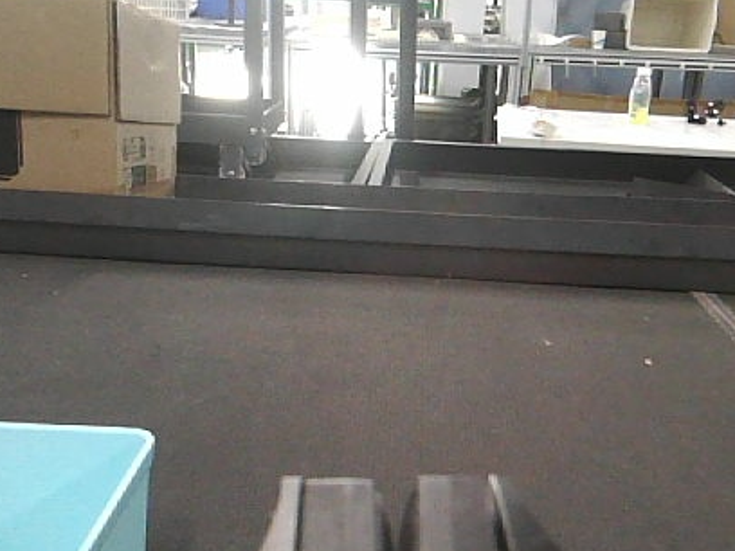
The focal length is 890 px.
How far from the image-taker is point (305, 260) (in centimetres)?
103.9

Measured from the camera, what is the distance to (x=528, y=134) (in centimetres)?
221.9

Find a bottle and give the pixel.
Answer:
(640, 90)

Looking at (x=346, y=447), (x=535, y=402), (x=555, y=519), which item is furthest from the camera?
(x=535, y=402)

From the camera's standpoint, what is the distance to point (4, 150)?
1.03 metres

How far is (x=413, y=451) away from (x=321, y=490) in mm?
556

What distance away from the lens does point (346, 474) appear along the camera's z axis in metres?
0.61

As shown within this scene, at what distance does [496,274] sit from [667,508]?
474 millimetres

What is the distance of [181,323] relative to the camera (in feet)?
2.88

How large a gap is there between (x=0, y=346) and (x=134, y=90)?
16.20 inches

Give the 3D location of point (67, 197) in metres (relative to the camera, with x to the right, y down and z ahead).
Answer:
(-0.335, -0.088, 1.013)

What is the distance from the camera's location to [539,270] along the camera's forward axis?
1.03 meters

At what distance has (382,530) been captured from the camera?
0.325 ft

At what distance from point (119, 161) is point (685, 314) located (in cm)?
66.6

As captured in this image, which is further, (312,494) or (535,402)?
(535,402)

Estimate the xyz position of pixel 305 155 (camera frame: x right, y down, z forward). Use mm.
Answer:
(-120, -232, 1735)

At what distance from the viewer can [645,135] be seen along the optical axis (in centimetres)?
234.4

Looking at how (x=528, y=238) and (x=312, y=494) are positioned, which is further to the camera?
(x=528, y=238)
